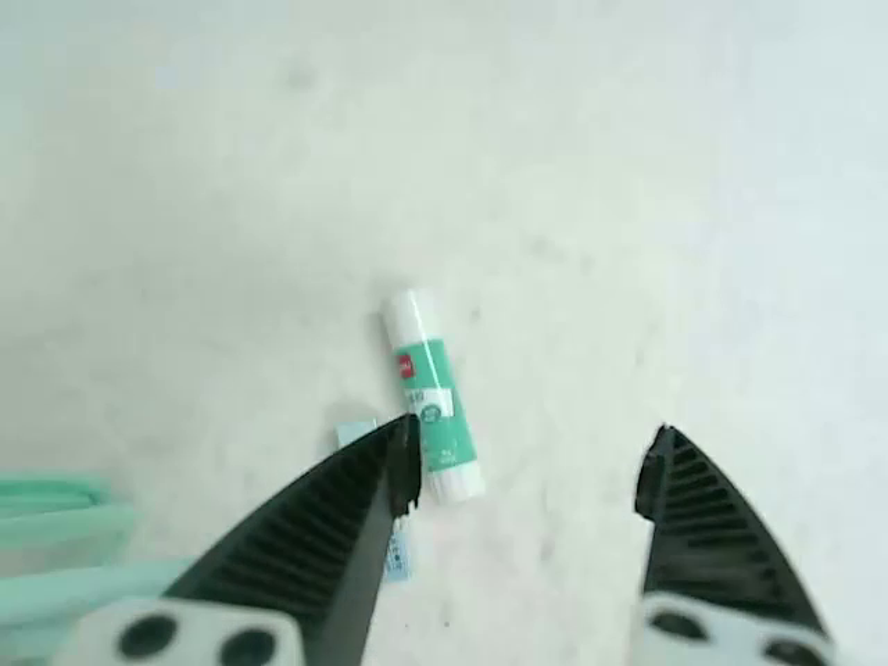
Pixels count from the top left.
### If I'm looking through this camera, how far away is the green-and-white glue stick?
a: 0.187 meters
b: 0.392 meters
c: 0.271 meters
c

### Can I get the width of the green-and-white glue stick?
0.021 meters

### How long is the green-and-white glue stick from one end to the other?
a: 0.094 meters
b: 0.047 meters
a

